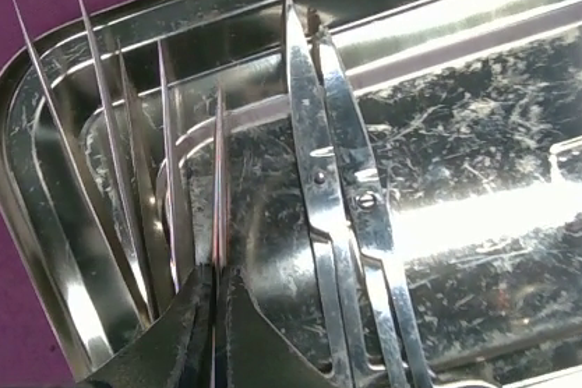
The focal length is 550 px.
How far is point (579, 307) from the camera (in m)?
0.156
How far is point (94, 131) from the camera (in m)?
0.148
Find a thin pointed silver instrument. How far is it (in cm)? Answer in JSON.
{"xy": [364, 194], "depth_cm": 14.9}
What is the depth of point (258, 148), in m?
0.149
